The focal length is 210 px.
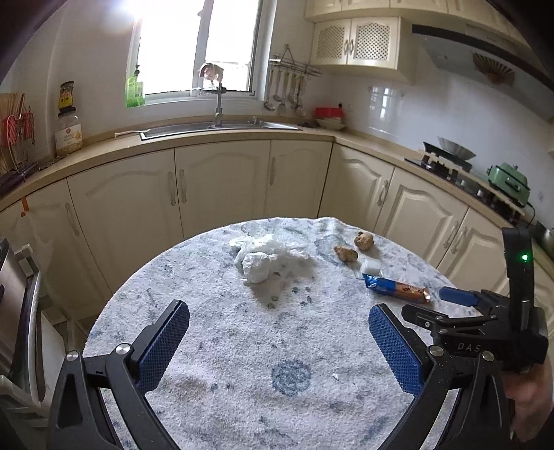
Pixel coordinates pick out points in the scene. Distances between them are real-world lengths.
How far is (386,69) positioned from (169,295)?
63.01 inches

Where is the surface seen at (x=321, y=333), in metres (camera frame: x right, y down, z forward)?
(0.050, 0.103, 0.241)

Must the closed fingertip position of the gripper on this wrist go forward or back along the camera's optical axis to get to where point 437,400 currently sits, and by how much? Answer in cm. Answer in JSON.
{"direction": "back", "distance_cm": 8.8}

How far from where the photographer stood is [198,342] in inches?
8.36

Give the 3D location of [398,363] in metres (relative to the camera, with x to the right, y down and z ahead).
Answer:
(0.054, 0.054, 0.079)

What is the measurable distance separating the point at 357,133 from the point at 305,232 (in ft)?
5.255

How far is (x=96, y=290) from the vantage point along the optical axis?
0.775 meters

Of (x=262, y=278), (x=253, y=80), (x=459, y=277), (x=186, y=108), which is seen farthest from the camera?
(x=253, y=80)

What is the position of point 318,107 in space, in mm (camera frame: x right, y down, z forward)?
(335, -1173, 1603)

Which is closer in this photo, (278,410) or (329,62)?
(278,410)

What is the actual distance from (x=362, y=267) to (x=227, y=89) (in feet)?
5.185

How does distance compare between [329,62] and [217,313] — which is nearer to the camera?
[217,313]

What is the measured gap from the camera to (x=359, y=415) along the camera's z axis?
0.158 meters

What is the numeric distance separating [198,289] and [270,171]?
2.875ft

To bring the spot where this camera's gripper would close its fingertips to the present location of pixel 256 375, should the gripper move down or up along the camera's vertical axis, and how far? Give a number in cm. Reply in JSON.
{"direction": "down", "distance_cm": 9.5}

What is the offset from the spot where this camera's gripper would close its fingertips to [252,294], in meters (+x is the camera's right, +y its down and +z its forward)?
(-0.033, 0.029, 0.148)

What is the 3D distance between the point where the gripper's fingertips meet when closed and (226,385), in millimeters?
122

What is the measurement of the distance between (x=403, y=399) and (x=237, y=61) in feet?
6.099

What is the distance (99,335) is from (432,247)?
1.198 m

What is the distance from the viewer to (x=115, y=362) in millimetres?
58

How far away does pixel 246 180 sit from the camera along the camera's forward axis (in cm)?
98.6

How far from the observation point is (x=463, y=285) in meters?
0.782

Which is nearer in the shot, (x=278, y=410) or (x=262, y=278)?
(x=278, y=410)

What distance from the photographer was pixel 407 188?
36.20 inches

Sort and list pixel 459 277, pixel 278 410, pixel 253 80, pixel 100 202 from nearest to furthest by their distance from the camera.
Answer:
pixel 278 410 → pixel 100 202 → pixel 459 277 → pixel 253 80

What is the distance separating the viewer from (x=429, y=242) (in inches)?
35.31

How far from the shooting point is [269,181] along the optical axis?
1074mm
